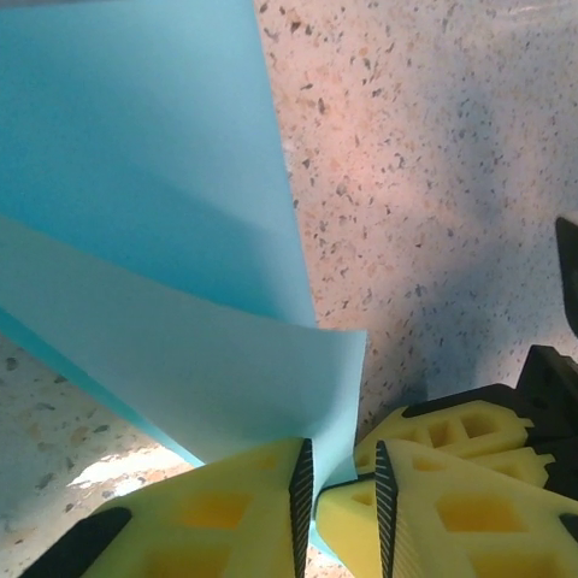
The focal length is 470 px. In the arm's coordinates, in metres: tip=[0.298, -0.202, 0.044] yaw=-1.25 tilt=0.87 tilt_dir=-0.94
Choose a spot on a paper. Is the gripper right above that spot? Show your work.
Paper: pixel (187, 367)
Going straight down, the gripper lands at: (265, 417)
Gap right in the image ~ -0.016 m
Gap up in the image ~ 0.017 m
Image right, in the arm's axes = (cos(yaw), sin(yaw)) = (cos(-1.25), sin(-1.25)) = (0.315, -0.949)
Image up, in the arm's axes = (-sin(yaw), cos(yaw)) = (0.949, 0.315)
Move = gap right * image right + gap up * image up = -0.016 * (0.315, -0.949) + 0.017 * (0.949, 0.315) = (0.011, 0.021) m
New position = tip + move = (0.298, -0.202) + (0.011, 0.021) = (0.309, -0.181) m
Length of the move = sqrt(0.011**2 + 0.021**2) = 0.024 m
Lined up (within 0.02 m)? 0.024 >= 0.02, so no
